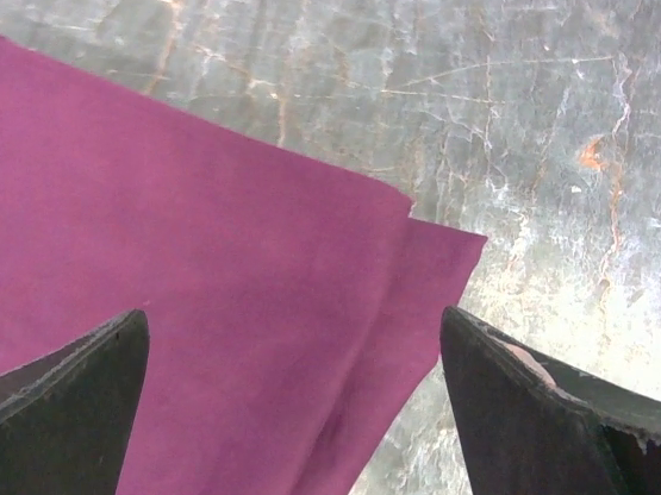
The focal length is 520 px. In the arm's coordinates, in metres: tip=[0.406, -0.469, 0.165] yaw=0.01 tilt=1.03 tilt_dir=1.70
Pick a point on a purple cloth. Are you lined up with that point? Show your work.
Purple cloth: pixel (47, 205)
Spot straight below the gripper: (345, 321)
Error right in the picture: about -0.155 m
Error up in the picture: about 0.063 m
Picture right, in the arm's axes = (cos(yaw), sin(yaw)) = (cos(0.01), sin(0.01)) = (1.000, 0.010)
Picture up, in the arm's axes = (-sin(yaw), cos(yaw)) = (-0.010, 1.000)
Move = error right * picture right + error up * picture up = -0.155 * (1.000, 0.010) + 0.063 * (-0.010, 1.000) = (-0.156, 0.061) m
New position = tip + move = (0.406, -0.469) + (-0.156, 0.061) = (0.250, -0.408) m
Length of the move = sqrt((-0.156)^2 + 0.061^2) = 0.168 m
Lined up (within 0.02 m)? 0.168 >= 0.02, so no
